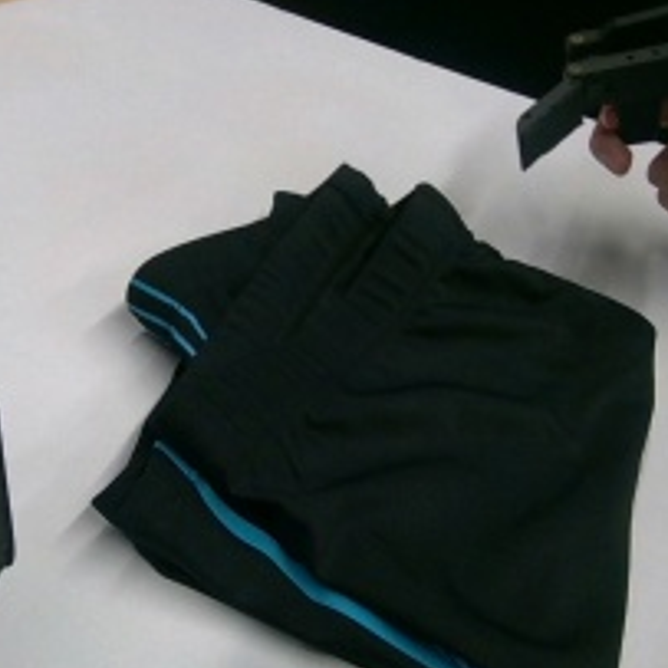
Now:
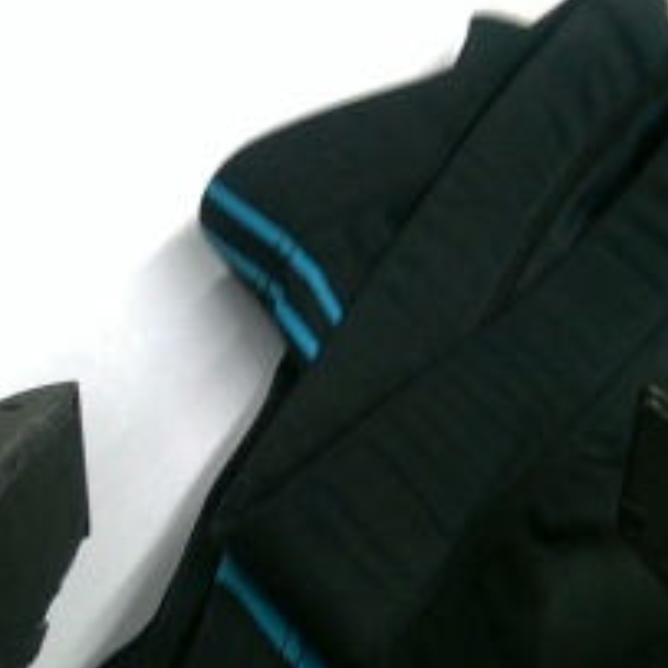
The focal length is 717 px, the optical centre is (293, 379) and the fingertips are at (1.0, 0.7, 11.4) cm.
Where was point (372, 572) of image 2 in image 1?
[230, 435]
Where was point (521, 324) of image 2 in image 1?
[303, 340]
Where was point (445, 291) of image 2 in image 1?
[261, 325]
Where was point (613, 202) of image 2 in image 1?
[352, 283]
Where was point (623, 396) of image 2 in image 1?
[359, 374]
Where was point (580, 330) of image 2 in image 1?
[334, 343]
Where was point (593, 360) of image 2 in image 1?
[342, 357]
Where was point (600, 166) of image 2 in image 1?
[345, 267]
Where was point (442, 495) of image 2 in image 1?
[262, 407]
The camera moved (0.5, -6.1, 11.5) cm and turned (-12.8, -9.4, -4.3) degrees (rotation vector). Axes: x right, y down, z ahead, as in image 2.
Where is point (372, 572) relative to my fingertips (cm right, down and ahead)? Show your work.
In image 1: (230, 435)
Lens distortion: small
Corrected for the turn = (230, 435) rotated by (12.8, 9.4, 4.3) degrees = (350, 273)
Shift in y = 273 - 572 = -299 px
Pixels from centre = 273 - 379 = -106 px
Depth = (focal length × move down - pixels from centre × move ahead) / shift = (717 × (-6.1) - (-106) × 11.5) / (-299) = (-4373.7 - (-1219)) / (-299) = -3154.7 / (-299) = 10.6 cm
Right of the camera = (x - centre x) × depth / focal length = (372 - 293) × 10.6 / 717 = 1.2 cm
Down from the camera = (y - centre y) × depth / focal length = (572 - 379) × 10.6 / 717 = 2.9 cm
Offset = (right, down, depth) - fingertips = (1.2, 2.9, 10.6) - (1.0, 0.7, 11.4) = (0.2, 2.2, -0.8) cm
Between the fingers? maybe
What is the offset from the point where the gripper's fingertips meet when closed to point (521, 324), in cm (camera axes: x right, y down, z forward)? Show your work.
In image 1: (303, 340)
Lens distortion: small
Corrected for the turn = (303, 340) rotated by (12.8, 9.4, 4.3) degrees = (434, 178)
Shift in y = 178 - 324 = -146 px
Pixels from centre = 178 - 379 = -201 px
Depth = (focal length × move down - pixels from centre × move ahead) / shift = (717 × (-6.1) - (-201) × 11.5) / (-146) = (-4373.7 - (-2311.5)) / (-146) = -2062.2 / (-146) = 14.1 cm
Right of the camera = (x - centre x) × depth / focal length = (521 - 293) × 14.1 / 717 = 4.5 cm
Down from the camera = (y - centre y) × depth / focal length = (324 - 379) × 14.1 / 717 = -1.1 cm
Offset = (right, down, depth) - fingertips = (4.5, -1.1, 14.1) - (1.0, 0.7, 11.4) = (3.5, -1.8, 2.7) cm
Between the fingers? no
